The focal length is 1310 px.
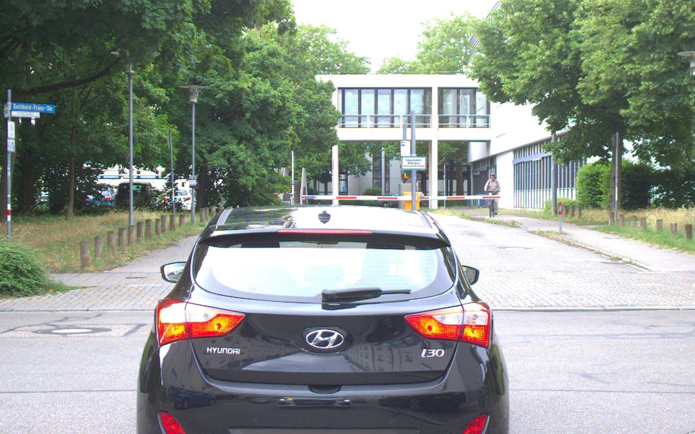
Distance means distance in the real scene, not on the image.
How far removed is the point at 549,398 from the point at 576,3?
34420 millimetres

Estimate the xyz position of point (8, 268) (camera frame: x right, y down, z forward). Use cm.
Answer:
(-494, 75, 1915)

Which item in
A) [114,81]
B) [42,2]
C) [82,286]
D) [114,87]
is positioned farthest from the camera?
[114,87]

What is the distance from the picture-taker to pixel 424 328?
5788 millimetres

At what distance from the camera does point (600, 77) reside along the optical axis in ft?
131

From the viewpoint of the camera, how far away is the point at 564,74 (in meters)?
42.3

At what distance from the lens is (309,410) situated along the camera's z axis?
18.6 ft

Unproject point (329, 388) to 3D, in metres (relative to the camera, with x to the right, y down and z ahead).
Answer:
(-0.08, 0.75, 5.74)

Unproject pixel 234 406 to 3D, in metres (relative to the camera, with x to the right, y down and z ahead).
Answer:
(-0.50, 0.83, 5.80)

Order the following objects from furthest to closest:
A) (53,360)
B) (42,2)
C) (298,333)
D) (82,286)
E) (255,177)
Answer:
(255,177), (42,2), (82,286), (53,360), (298,333)

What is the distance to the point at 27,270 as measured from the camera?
1942 centimetres

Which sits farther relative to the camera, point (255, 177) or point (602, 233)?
point (255, 177)

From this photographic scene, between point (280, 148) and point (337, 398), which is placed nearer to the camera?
point (337, 398)

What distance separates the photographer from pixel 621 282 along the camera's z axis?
21.5m

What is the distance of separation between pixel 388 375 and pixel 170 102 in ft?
149

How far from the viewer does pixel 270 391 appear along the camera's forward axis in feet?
18.5

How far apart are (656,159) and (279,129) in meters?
14.9

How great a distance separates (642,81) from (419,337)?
1294 inches

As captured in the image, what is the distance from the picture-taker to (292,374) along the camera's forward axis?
5784mm

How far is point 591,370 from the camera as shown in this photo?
11419 mm

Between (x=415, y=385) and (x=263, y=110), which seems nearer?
(x=415, y=385)

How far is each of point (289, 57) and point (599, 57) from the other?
1703cm

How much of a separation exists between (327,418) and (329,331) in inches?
14.7
